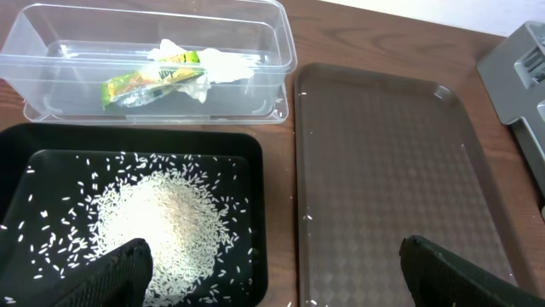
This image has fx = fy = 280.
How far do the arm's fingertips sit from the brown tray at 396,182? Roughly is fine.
approx 34 cm
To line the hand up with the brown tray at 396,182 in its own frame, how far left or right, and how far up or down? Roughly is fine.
The gripper should go 17 cm to the right and 13 cm down.
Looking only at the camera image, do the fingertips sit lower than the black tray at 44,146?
Yes.
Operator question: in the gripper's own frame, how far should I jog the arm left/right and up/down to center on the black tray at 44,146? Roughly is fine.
In the end effector's frame, pointing the fingers straight at the black tray at 44,146 calls for a shift of 26 cm to the left and 6 cm down.
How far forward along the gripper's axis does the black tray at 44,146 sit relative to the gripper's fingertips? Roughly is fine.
21 cm more.
